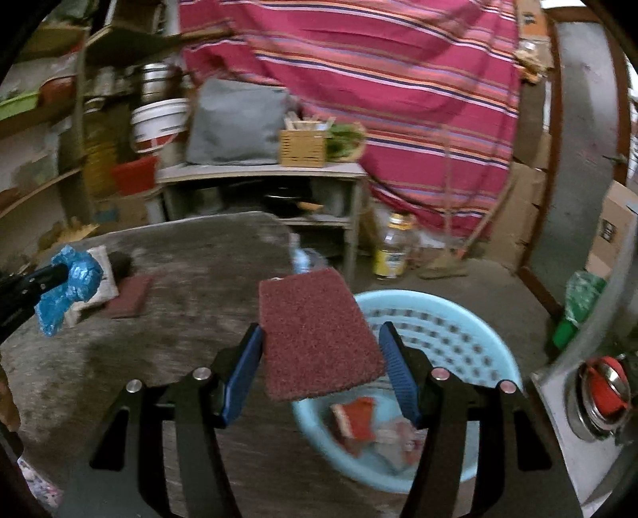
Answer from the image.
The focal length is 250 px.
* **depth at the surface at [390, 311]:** 319 mm.
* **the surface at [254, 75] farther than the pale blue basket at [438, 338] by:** 539 mm.
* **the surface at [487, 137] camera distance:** 997 mm.
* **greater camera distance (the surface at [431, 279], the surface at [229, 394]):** The surface at [431, 279].
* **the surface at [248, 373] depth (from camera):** 85 mm.
